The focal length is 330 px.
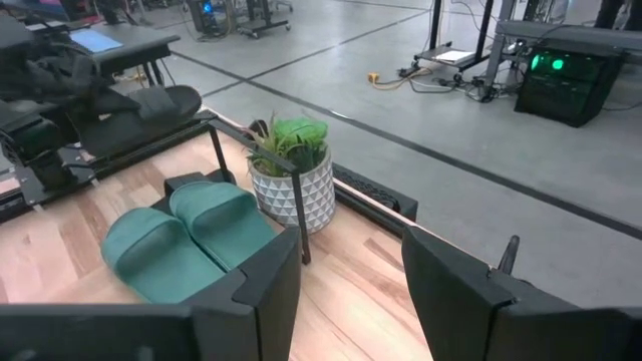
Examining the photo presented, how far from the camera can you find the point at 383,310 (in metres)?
0.431

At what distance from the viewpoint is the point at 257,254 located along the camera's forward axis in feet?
0.270

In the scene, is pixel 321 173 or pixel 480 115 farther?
pixel 480 115

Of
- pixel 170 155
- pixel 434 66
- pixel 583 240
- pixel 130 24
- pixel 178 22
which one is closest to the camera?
pixel 170 155

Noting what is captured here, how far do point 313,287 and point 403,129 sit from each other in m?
2.172

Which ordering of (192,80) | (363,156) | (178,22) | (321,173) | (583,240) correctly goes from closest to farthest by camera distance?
(321,173) → (583,240) → (363,156) → (192,80) → (178,22)

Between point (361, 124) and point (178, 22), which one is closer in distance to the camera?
point (361, 124)

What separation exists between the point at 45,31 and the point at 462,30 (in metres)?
3.923

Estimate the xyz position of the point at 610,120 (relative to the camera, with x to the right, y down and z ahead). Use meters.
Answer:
(2.075, -0.436, 2.316)

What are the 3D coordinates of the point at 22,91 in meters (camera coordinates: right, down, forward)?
(-0.473, -0.142, 0.510)

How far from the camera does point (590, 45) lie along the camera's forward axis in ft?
6.946

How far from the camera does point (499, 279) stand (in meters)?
0.069

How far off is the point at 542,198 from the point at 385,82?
1874 millimetres

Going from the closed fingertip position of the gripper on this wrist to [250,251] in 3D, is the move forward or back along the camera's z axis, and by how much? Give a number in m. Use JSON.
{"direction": "forward", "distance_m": 0.324}

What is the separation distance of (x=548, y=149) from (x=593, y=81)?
551 millimetres

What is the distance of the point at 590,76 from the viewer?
2132 millimetres

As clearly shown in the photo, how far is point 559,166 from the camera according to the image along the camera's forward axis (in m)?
1.963

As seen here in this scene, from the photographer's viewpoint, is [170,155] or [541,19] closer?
[170,155]

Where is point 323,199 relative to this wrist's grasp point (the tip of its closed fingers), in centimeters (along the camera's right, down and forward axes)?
(-0.8, 0.9, 41.1)

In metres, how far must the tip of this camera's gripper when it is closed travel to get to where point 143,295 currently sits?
0.383

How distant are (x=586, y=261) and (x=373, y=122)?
1615 millimetres

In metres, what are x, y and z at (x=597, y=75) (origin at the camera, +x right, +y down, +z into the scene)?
(1.795, -0.689, 2.098)

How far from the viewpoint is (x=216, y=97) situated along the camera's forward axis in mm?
3283

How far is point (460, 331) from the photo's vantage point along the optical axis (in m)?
0.070

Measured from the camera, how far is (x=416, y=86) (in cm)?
307.8

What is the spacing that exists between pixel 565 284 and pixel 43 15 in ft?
6.700

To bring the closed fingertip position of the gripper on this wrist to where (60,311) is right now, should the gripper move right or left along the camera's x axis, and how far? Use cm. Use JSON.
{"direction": "left", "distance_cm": 3.9}
